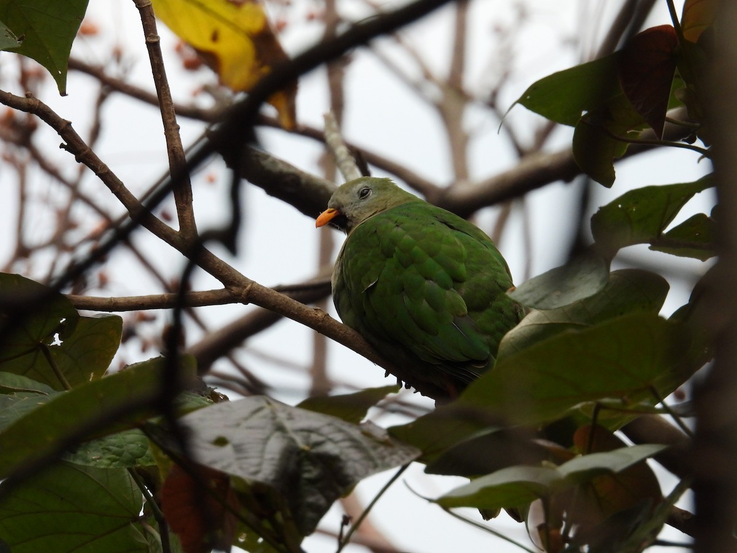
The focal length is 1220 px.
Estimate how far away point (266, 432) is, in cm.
63.0
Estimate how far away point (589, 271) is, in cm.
68.6
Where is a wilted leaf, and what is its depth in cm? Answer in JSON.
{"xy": [291, 452], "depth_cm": 62.4}
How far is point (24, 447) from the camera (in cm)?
63.5
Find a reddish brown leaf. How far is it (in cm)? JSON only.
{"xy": [648, 72], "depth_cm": 76.0}
